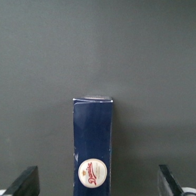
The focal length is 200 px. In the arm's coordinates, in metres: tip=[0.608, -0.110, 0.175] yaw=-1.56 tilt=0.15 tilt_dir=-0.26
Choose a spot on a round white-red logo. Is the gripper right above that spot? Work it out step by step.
Round white-red logo: pixel (93, 172)
Going straight down, the gripper lands at: (97, 149)
Offset right in the image ≈ -0.005 m
Offset up in the image ≈ -0.025 m
Image right, in the arm's axes = (cos(yaw), sin(yaw)) = (cos(-1.56), sin(-1.56)) = (0.011, -1.000)
Image up, in the arm's axes = (-sin(yaw), cos(yaw)) = (1.000, 0.011)
Move = offset right · image right + offset up · image up = -0.005 · (0.011, -1.000) + (-0.025) · (1.000, 0.011) = (-0.025, 0.005) m
New position = tip + move = (0.608, -0.110) + (-0.025, 0.005) = (0.583, -0.105) m
Length of the move = √((-0.025)² + 0.005²) = 0.025 m
Lined up (within 0.02 m)? 0.025 ≥ 0.02, so no
